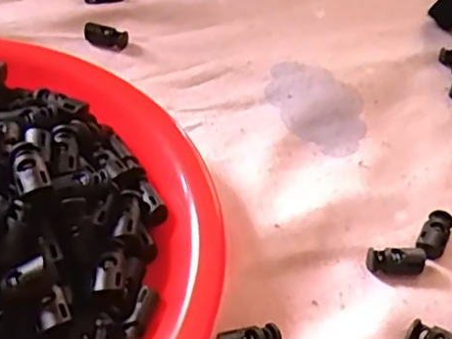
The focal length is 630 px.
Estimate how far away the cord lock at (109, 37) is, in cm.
41.6
